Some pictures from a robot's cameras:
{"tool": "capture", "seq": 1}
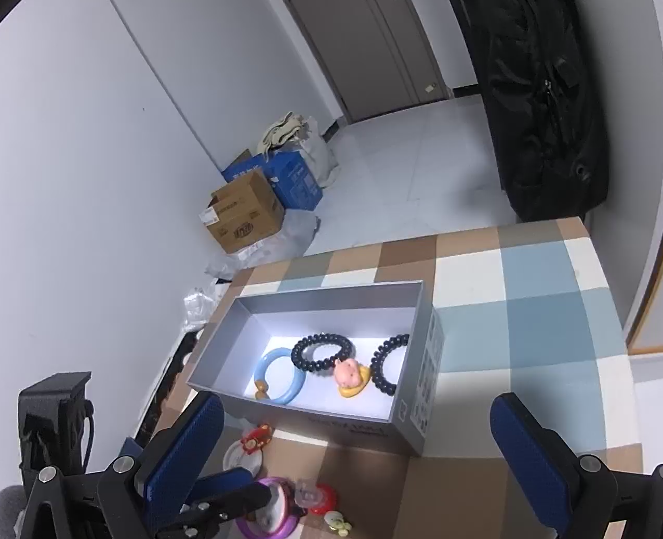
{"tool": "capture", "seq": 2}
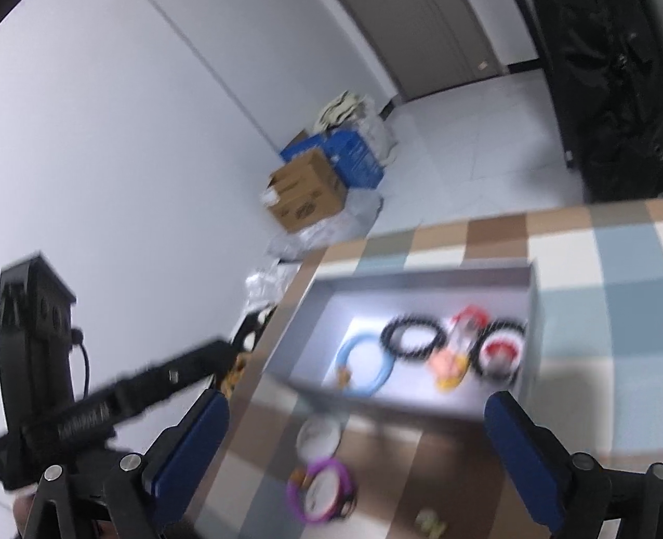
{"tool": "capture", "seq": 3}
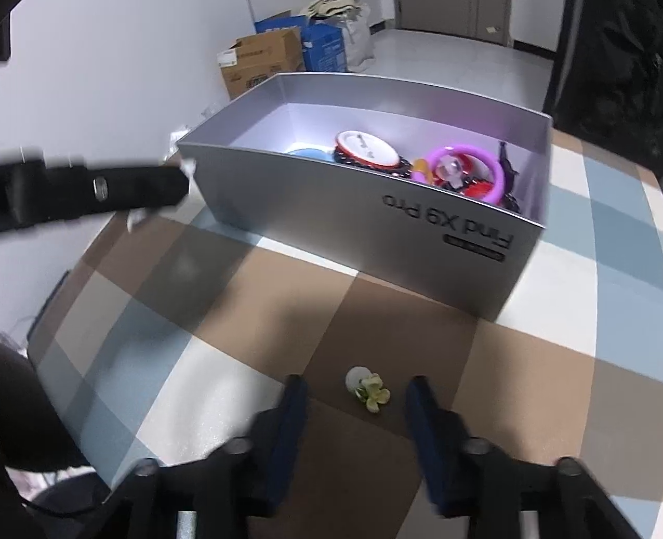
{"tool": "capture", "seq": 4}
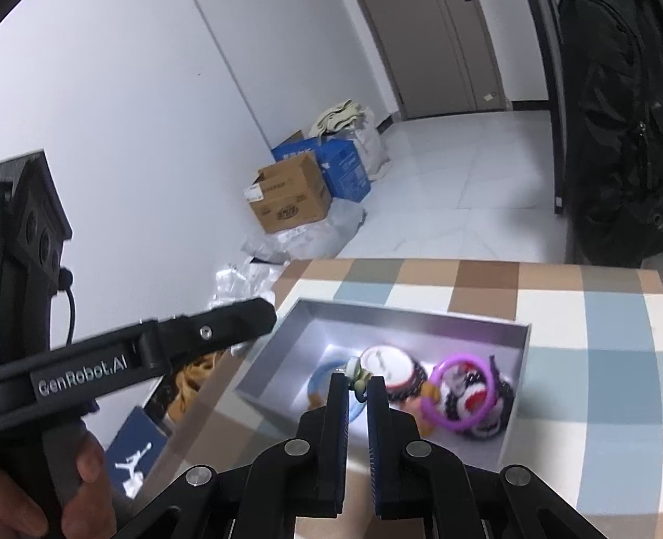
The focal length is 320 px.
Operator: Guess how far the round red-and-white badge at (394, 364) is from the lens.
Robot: 9.0 in
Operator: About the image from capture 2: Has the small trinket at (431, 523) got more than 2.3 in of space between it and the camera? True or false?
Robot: true
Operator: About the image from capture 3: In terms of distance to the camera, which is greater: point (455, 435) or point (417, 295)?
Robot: point (417, 295)
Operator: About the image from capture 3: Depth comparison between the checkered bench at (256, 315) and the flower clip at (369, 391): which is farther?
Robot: the checkered bench
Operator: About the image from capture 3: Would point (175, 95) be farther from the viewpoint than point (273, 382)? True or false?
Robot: true
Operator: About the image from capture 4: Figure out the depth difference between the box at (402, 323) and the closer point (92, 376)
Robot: 5.8 in
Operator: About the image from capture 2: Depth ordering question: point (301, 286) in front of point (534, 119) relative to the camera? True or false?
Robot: true
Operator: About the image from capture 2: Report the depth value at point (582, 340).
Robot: 6.3 in
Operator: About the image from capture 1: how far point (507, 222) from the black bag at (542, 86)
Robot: 27.2 in
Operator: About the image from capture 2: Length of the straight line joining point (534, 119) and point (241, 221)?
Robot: 54.6 in
